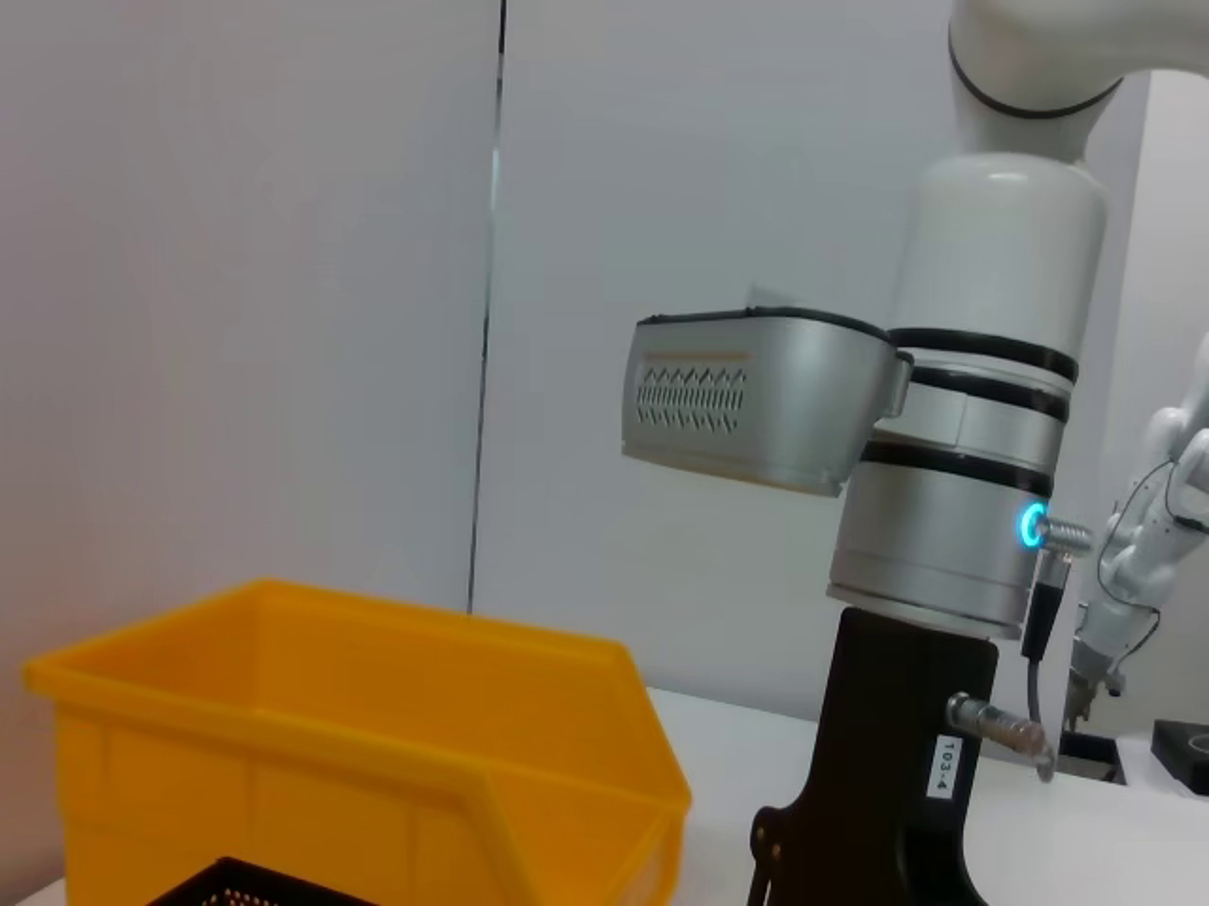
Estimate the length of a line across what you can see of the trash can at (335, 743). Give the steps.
Real size ≈ 23.3 cm
Edge pixels: (57, 743), (669, 743)
Size in the image = 669 − 57 = 612 px
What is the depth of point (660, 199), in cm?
74.8
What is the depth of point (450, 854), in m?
0.370
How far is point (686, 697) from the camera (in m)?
0.767
